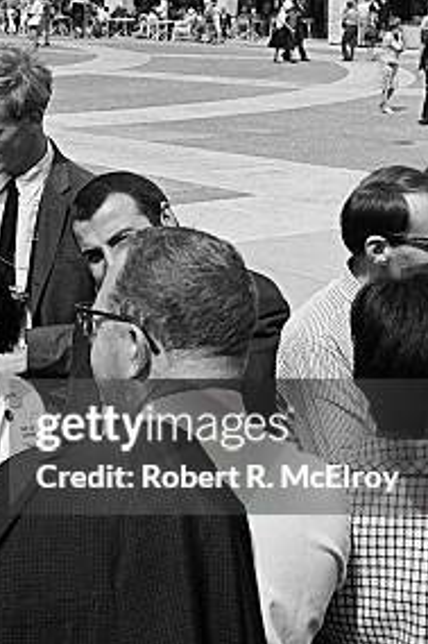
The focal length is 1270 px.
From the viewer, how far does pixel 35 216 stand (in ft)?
13.7

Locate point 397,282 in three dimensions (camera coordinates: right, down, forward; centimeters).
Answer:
(32, -7, 228)

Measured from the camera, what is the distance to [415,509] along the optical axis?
2.13 meters

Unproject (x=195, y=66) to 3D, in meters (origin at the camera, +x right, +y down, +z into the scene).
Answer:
(-0.42, -6.12, 30.35)

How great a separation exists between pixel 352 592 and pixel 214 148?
556 inches

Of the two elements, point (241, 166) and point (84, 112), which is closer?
point (241, 166)

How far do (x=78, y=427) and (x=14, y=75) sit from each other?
2.20m

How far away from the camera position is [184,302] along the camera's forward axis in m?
2.02

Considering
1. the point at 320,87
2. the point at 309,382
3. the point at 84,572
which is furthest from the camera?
the point at 320,87

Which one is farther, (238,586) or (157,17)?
(157,17)

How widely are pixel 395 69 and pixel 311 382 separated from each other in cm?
1898

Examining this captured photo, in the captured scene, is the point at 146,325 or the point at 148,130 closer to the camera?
the point at 146,325

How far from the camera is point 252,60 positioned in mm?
33463

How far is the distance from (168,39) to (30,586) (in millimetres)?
41974

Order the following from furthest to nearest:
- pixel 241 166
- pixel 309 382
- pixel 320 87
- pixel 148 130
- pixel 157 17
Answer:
pixel 157 17, pixel 320 87, pixel 148 130, pixel 241 166, pixel 309 382

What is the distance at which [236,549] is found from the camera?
184 centimetres

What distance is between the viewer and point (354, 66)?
105 ft

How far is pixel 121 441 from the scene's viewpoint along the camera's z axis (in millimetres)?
1905

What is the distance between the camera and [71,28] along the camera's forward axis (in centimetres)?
4615

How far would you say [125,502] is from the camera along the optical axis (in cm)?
182

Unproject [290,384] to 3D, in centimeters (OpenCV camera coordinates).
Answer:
(16, 13, 279)

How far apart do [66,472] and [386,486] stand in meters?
0.57

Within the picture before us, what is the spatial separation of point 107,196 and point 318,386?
1131 millimetres
